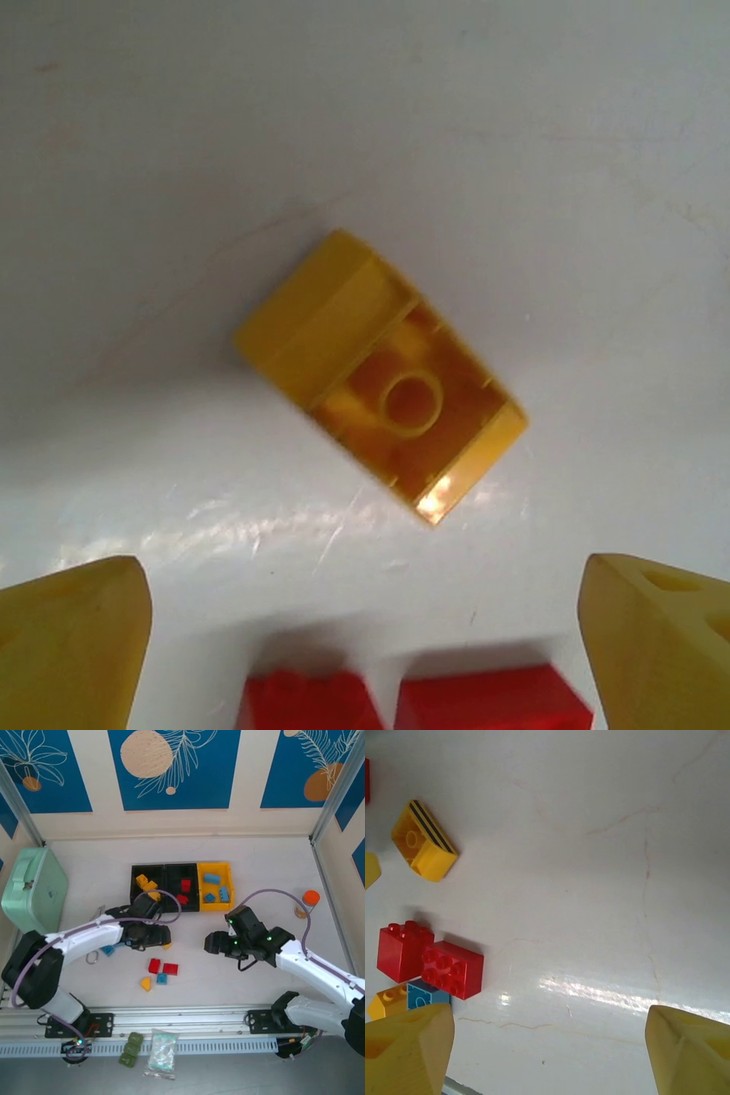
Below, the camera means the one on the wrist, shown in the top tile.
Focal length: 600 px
Looking at this photo, what's the depth of the upside-down yellow lego at (381, 381) (millimetres)?
116
Estimate how far from the lens the spot at (358, 624) is. I need it in millimetres.
151
For this photo, is the spot at (523, 589) or the spot at (204, 414) closer to the camera?
spot at (204, 414)
31 millimetres: is the spot at (60, 620) farther than that from the camera? Yes or no?
Yes
For the log: distance between the spot at (651, 175) and the upside-down yellow lego at (381, 381) (millimetres)?
90
Guess how far the spot at (651, 175) is from the lens. I need it in millimetres.
148
